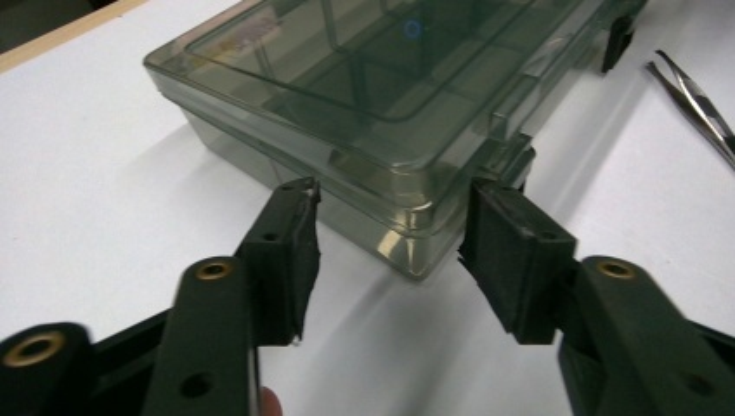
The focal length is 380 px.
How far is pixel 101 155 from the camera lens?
0.189m

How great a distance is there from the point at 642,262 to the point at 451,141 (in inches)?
3.14

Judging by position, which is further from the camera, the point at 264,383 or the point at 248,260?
the point at 264,383

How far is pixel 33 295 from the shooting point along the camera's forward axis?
14.0cm

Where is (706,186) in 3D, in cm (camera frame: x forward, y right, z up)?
(13.6, 12.4, 0.8)

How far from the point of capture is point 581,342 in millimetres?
64

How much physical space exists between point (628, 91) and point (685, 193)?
0.061 m

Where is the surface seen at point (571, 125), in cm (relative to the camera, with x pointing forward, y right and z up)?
(16.2, 8.9, 3.6)

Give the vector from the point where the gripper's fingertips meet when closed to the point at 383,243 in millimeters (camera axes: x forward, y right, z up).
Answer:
(10, -4, -10)

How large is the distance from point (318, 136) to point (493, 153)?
0.048 metres

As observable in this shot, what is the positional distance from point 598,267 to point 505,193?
27 millimetres

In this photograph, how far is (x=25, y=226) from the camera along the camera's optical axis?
0.537 feet

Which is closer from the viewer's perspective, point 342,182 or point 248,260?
point 248,260

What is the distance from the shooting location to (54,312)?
0.135m

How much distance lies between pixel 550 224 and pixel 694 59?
180 millimetres

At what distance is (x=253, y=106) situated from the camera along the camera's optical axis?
121 mm

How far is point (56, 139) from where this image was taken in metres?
0.202

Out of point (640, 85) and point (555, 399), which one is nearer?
point (555, 399)

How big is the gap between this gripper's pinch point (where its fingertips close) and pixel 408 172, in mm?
22

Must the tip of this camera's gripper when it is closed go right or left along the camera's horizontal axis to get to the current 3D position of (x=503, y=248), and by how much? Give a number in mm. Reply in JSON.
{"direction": "right", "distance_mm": 19}

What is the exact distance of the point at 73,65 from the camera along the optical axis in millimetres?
253

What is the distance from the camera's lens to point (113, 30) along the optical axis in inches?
10.96

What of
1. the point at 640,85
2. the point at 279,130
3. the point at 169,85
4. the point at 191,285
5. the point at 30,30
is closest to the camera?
the point at 191,285

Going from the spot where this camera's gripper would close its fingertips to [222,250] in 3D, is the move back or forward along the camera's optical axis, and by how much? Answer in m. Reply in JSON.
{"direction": "forward", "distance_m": 0.031}

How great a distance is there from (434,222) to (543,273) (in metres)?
0.031

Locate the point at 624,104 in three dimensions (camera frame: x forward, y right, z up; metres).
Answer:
(0.167, 0.115, 0.046)

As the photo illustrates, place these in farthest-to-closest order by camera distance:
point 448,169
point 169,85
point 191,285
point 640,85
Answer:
point 640,85
point 169,85
point 448,169
point 191,285
